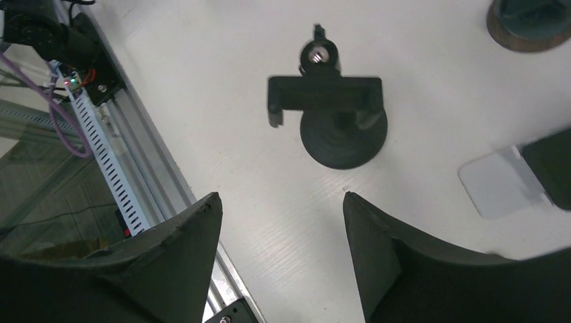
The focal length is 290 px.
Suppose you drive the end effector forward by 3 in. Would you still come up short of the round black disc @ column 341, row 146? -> yes
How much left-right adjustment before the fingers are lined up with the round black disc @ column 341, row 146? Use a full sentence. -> Centering the tool tip on the round black disc @ column 341, row 146 calls for a sideways translation of 3 in to the right.
